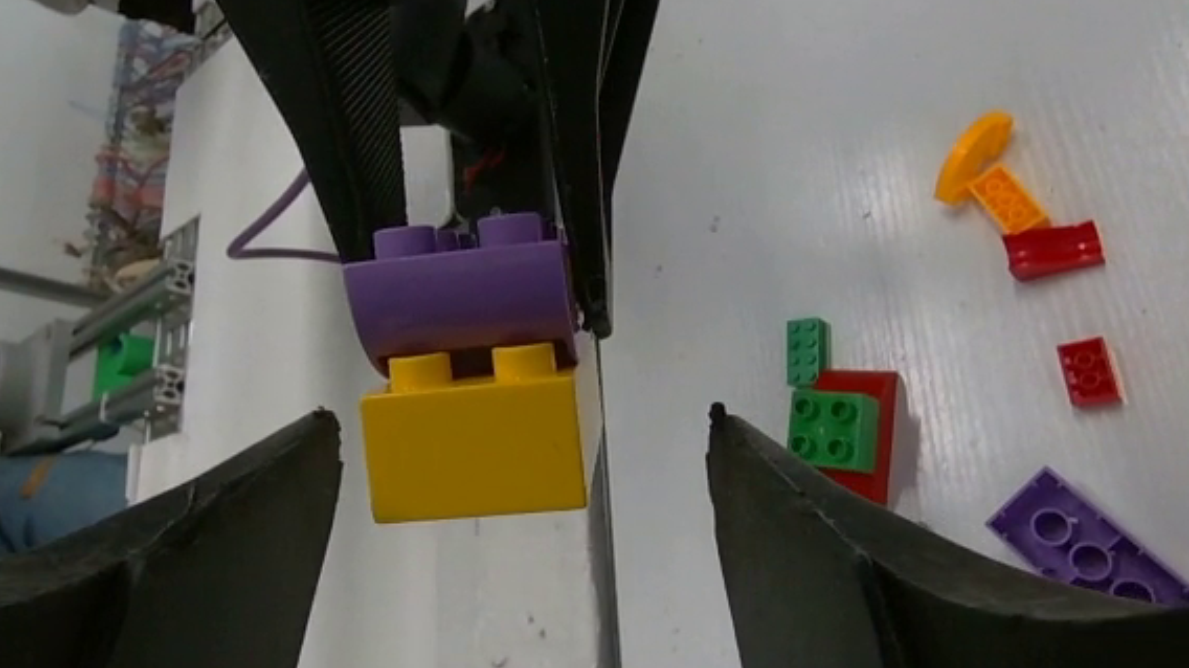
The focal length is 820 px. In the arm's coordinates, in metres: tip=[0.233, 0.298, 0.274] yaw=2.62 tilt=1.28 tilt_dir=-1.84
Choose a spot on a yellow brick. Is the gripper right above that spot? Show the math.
Yellow brick: pixel (476, 440)
Where the gripper would land: (953, 527)
Offset right in the image ≈ 0.017 m (measured in the arm's xy plane; from this camera angle, the point appears left of the landing spot)
Offset up in the image ≈ -0.008 m (measured in the arm's xy plane; from this camera angle, the point appears above the landing spot)
Image right, in the arm's axes = (cos(yaw), sin(yaw)) = (cos(2.62), sin(2.62)) = (-0.867, 0.498)
Image up, in the arm's axes = (-sin(yaw), cos(yaw)) = (-0.498, -0.867)
Move = offset right * image right + offset up * image up = 0.017 * (-0.867, 0.498) + (-0.008) * (-0.498, -0.867) = (-0.011, 0.015) m
Target = tip + move = (0.233, 0.298) + (-0.011, 0.015) = (0.222, 0.313) m
Length of the move = sqrt((-0.011)^2 + 0.015^2) = 0.019 m
Lined up (within 0.02 m)? 0.019 < 0.02, so yes
